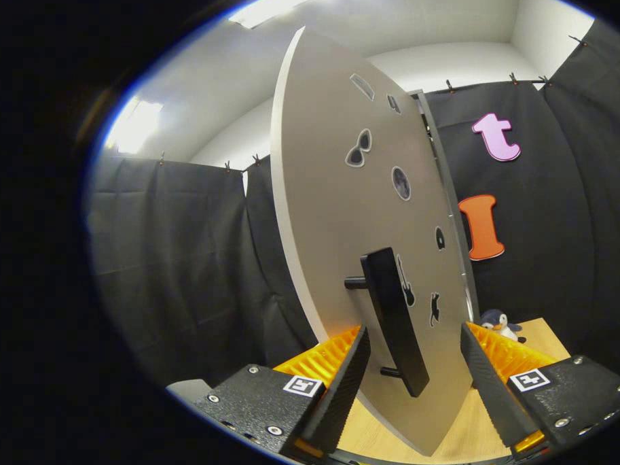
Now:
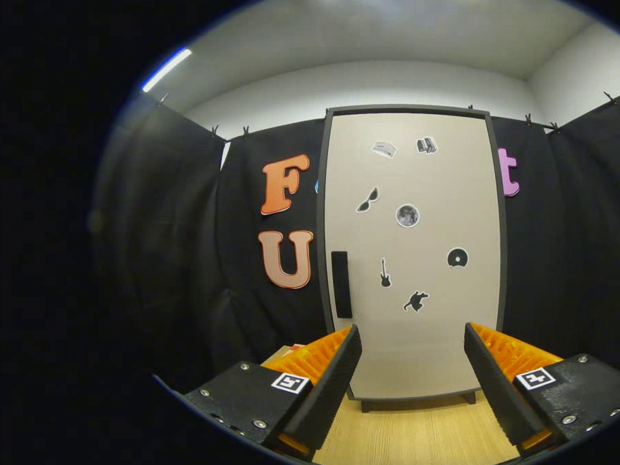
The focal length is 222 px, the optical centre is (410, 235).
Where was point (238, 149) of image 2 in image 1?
[255, 176]
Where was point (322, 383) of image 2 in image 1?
on the gripper
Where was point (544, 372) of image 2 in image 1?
on the gripper
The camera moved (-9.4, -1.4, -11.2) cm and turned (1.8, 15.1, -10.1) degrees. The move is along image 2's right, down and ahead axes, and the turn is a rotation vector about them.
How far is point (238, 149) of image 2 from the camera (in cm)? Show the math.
Match in image 1: (255, 176)
Lens distortion: too large to triangulate
Estimated depth ≈ 91.0 cm
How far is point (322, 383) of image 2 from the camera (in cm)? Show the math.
Match in image 1: it moves with the camera, so can't triangulate
Estimated depth ≈ 6.9 cm
